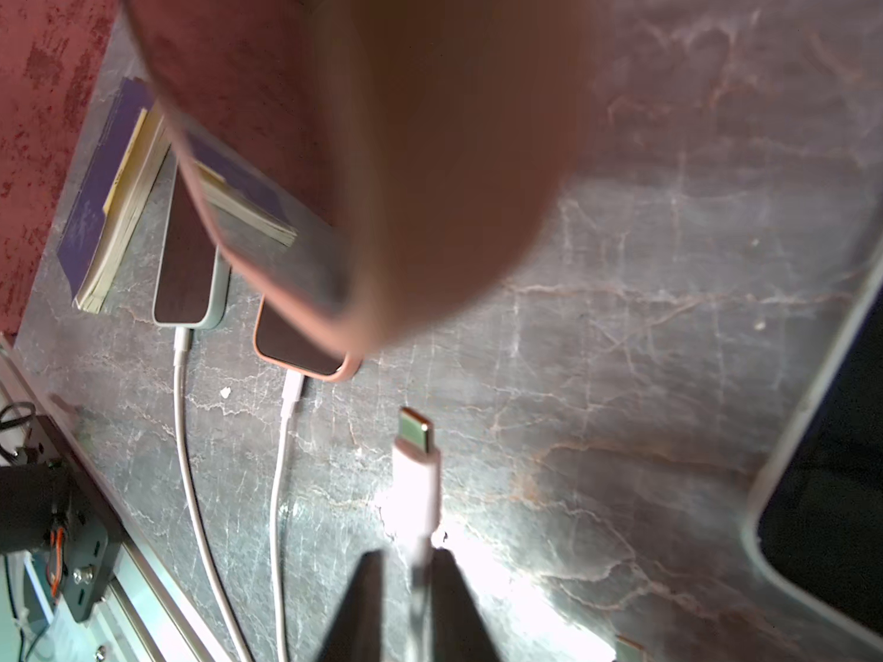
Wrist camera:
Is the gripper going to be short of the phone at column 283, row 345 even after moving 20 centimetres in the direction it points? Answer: No.
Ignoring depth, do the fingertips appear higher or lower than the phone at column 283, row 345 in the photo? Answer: Lower.
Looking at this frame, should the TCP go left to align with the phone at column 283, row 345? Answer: Yes.
